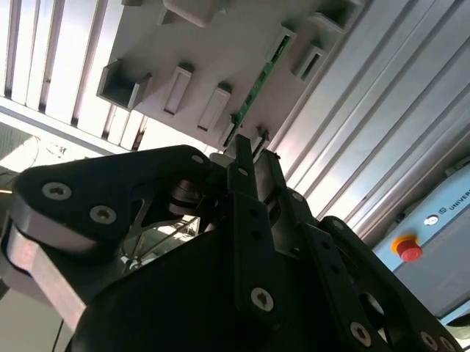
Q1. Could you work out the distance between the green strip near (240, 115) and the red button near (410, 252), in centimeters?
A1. Straight-line distance, the green strip near (240, 115) to the red button near (410, 252): 28.9 cm.

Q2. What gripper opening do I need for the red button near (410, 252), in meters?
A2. The estimated width of the red button near (410, 252) is 0.026 m.

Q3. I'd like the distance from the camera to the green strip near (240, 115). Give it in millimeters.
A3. From the lens, the green strip near (240, 115) is about 332 mm away.

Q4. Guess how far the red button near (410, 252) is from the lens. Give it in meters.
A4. The camera is separated from the red button near (410, 252) by 0.383 m.

